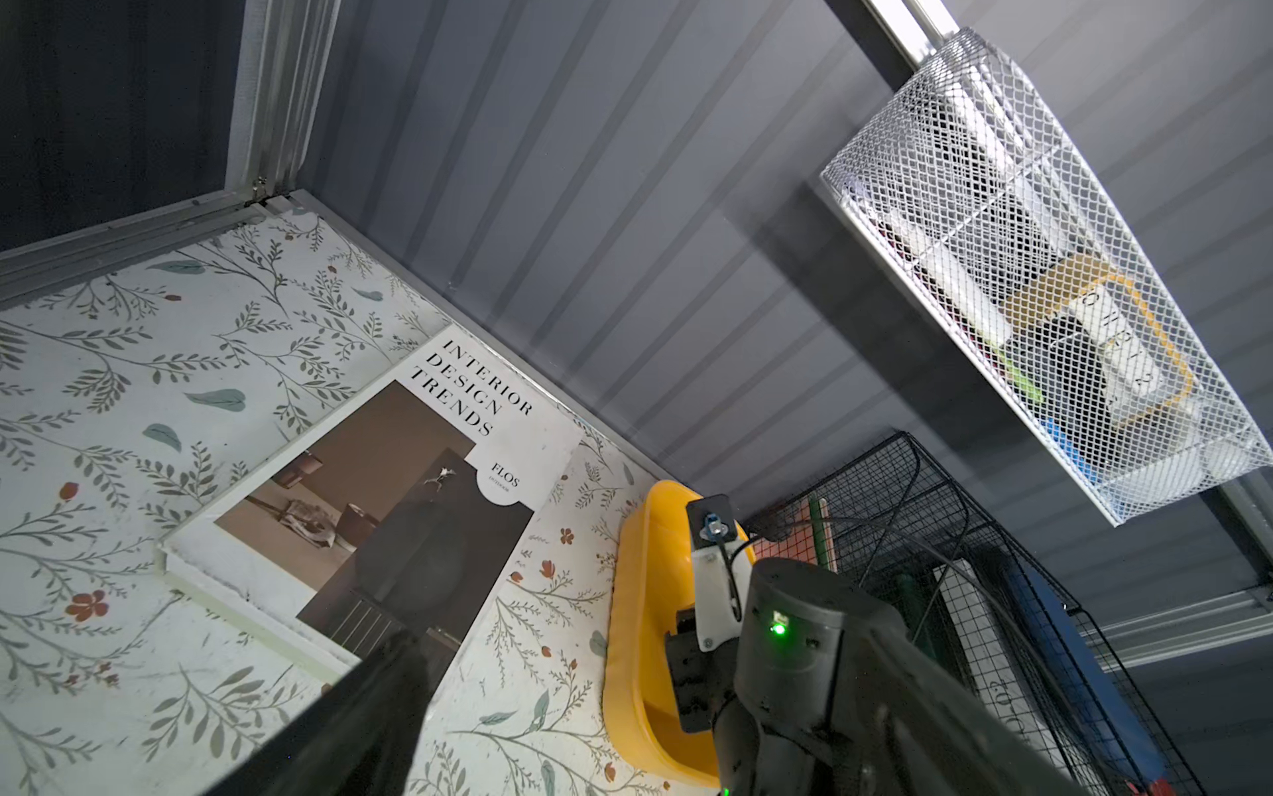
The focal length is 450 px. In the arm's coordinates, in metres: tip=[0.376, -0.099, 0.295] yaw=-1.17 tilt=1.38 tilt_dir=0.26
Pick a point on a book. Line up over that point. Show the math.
Book: at (385, 495)
Where the gripper would land: below the image
Offset right in the image ≈ -0.048 m
Offset up in the image ≈ 0.157 m
Image right, in the arm's axes = (cos(yaw), sin(yaw)) = (cos(-1.17), sin(-1.17)) = (0.390, -0.921)
Image up, in the arm's axes = (-sin(yaw), cos(yaw)) = (0.921, 0.390)
Move = offset right × image right + offset up × image up = -0.048 × (0.390, -0.921) + 0.157 × (0.921, 0.390) = (0.126, 0.105) m
Goal = tip + move = (0.376, -0.099) + (0.126, 0.105) = (0.502, 0.006) m
Length of the move = √(0.126² + 0.105²) = 0.164 m
Lined up to begin with (within 0.02 m)? 0.164 ≥ 0.02, so no
